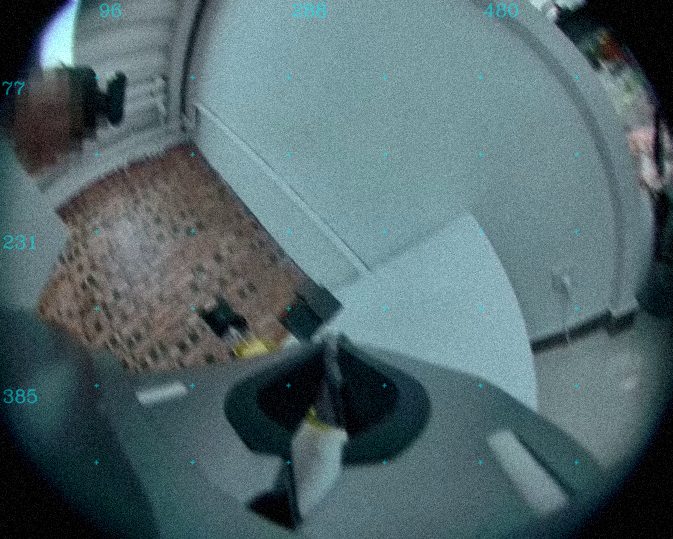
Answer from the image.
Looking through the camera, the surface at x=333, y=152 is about 437 millimeters away.
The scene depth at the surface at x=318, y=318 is 501 millimeters.
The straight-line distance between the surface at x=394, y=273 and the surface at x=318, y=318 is 279 millimeters.
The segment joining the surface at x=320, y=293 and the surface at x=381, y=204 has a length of 340 millimeters.
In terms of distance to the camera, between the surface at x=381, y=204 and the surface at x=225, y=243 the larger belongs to the surface at x=225, y=243.
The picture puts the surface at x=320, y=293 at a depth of 505 millimeters.
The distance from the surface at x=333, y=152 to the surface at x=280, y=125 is 265 millimeters.
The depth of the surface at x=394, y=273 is 418 millimeters.
